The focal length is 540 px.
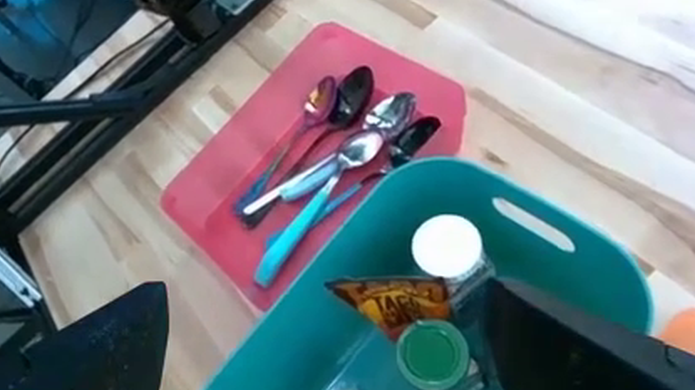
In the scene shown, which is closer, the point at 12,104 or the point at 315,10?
the point at 12,104

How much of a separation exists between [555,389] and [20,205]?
73.7 cm

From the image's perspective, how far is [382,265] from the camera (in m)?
0.438

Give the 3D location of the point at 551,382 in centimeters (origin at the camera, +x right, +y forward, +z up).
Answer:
(3.2, 8.8, -2.9)

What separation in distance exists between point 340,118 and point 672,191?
29.3 centimetres

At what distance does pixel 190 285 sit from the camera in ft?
1.783

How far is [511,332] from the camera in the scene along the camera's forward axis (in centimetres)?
10.0

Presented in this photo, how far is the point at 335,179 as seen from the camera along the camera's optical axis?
0.538 m

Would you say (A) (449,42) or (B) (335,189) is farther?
(A) (449,42)

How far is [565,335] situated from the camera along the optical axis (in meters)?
0.085

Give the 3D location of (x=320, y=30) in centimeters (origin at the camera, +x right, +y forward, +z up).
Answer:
(-3.1, 60.1, 17.8)

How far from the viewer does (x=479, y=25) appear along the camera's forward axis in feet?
1.919

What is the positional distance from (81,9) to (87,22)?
122 millimetres

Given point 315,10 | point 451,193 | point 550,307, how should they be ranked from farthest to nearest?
point 315,10, point 451,193, point 550,307

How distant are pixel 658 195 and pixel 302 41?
40.3 centimetres

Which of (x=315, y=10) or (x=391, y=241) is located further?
(x=315, y=10)

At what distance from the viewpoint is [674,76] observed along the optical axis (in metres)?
0.497

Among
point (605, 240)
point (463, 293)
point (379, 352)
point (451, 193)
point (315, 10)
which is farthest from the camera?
point (315, 10)

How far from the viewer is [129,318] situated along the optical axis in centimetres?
8.3

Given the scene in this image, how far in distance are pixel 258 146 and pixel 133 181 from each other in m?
0.169

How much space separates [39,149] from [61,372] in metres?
0.747

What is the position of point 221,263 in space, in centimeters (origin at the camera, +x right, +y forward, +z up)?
(-12.8, 54.3, -7.0)

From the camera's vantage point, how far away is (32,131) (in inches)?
28.83
